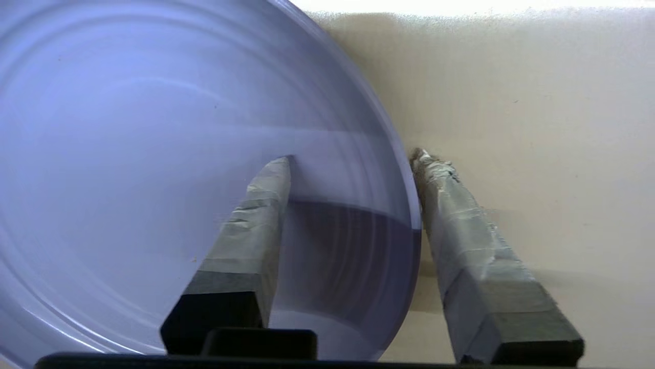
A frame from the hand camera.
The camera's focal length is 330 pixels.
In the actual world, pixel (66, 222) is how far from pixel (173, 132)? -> approx. 0.074 metres
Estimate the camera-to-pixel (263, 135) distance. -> approx. 0.146 metres
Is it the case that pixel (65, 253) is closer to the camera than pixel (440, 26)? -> no
